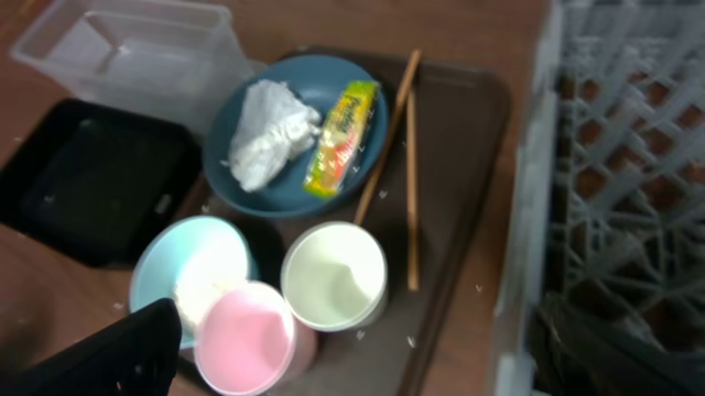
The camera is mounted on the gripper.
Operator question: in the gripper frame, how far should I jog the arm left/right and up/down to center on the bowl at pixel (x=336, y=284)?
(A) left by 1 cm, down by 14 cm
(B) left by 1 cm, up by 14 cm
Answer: A
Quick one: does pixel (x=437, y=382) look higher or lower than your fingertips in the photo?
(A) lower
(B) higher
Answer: A
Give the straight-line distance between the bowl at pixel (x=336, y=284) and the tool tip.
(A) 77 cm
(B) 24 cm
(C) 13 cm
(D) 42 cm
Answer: B
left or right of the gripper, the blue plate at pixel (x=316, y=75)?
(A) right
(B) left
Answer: B
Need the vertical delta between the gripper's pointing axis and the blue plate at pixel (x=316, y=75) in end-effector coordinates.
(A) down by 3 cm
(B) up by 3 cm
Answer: B
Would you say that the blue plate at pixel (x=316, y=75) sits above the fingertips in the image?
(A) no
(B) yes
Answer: B
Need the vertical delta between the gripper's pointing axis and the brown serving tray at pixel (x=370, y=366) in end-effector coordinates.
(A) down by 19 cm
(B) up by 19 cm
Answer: A
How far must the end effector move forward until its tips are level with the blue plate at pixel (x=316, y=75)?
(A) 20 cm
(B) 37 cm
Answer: B
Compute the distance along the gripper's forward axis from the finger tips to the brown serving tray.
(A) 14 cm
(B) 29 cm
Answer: A
